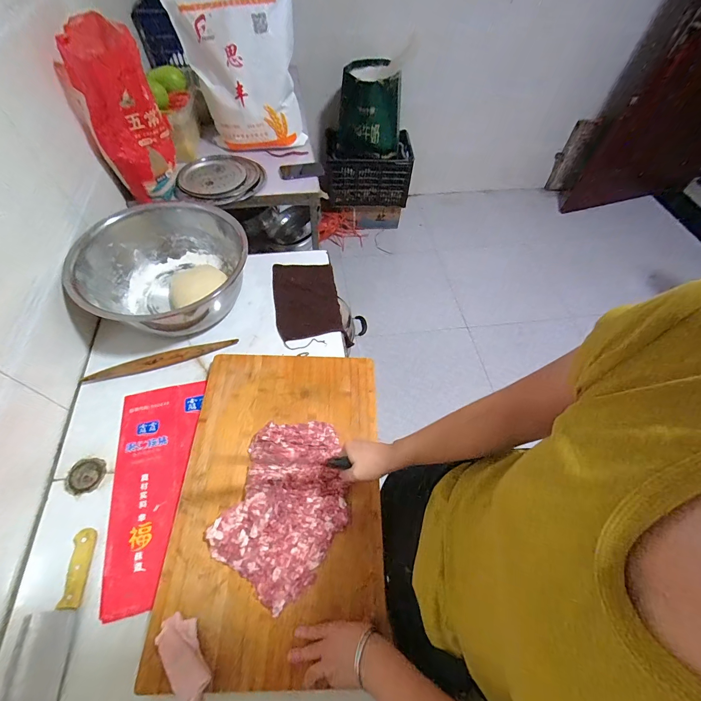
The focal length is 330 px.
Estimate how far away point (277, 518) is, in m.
0.591
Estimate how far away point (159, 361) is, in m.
0.761
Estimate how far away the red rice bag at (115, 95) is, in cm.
91.8
